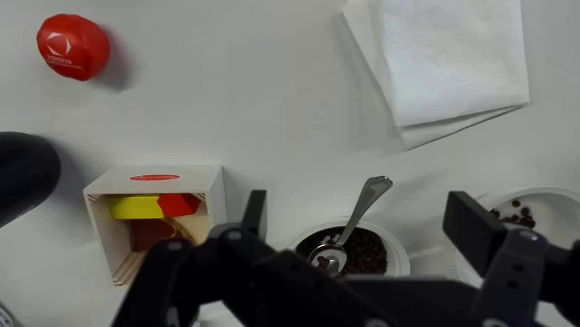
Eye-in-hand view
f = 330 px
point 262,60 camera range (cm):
35.7
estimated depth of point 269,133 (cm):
39.0
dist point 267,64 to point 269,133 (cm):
7.9
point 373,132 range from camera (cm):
38.9
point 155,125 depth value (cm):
38.7
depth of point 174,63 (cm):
35.9
